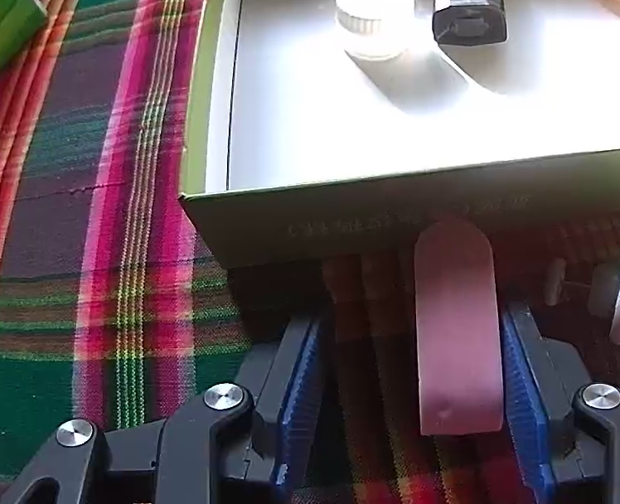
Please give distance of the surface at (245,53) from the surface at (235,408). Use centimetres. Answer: 13.3 centimetres.
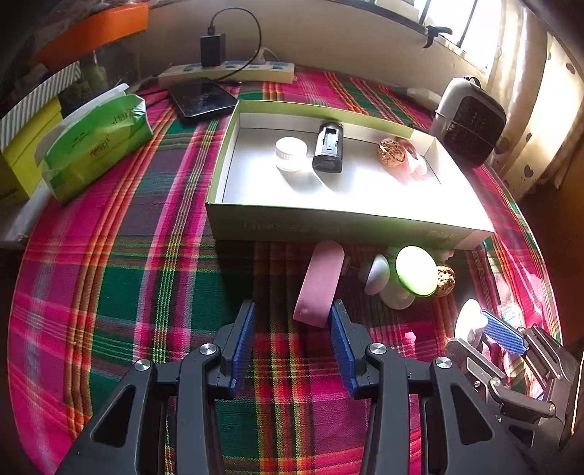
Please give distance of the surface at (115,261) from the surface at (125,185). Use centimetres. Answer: 8.0 centimetres.
